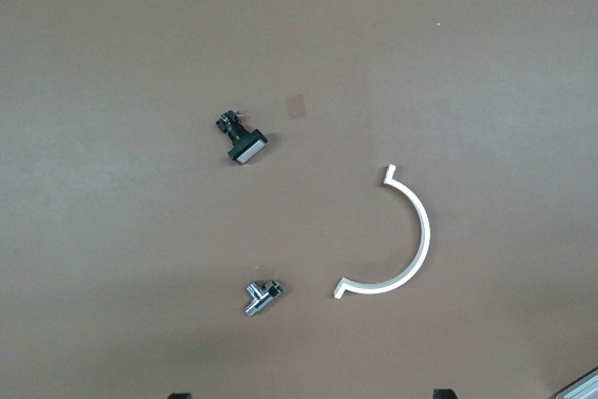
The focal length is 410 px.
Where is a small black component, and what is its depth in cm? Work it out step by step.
Location: (249, 144)
Edges: (219, 119), (255, 155)
Size in pixels = sqrt((255 - 219)^2 + (155 - 119)^2) = 51 px
True size ≈ 6.5 cm
Depth = focal length * true size / size in pixels = 410 * 6.5 / 51 = 52.3 cm
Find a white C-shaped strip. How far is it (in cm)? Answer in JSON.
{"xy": [348, 284], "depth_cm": 56.2}
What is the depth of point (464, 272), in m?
0.58
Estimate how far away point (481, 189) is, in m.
0.56
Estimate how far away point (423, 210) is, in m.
0.55
